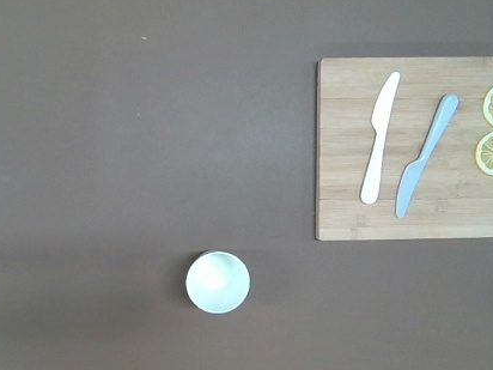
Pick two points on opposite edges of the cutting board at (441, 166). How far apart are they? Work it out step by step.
Actual size ≈ 24.1 cm
Edges: (441, 58), (442, 238)
Size in pixels = √((442 − 441)² + (238 − 58)²) = 180 px
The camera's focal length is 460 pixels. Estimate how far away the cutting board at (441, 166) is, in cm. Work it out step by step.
Depth = focal length × actual size ÷ size in pixels = 460 × 24.1 ÷ 180 = 61.6 cm
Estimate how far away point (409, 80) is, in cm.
61.2
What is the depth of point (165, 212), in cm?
63.3
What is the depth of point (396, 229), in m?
0.632
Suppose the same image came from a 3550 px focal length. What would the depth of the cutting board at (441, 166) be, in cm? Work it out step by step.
Depth = focal length × actual size ÷ size in pixels = 3550 × 24.1 ÷ 180 = 475.3 cm
